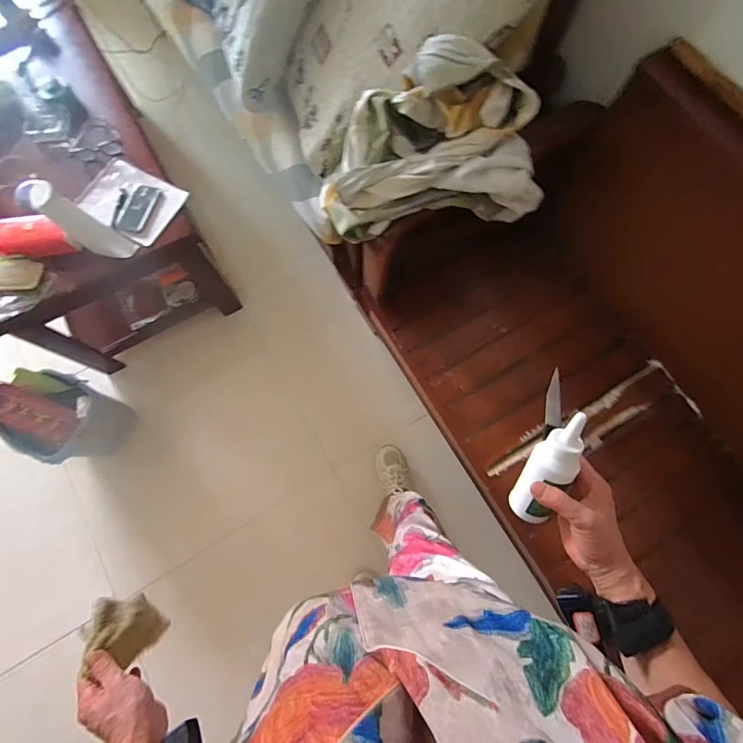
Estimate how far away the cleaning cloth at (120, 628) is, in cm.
51.9
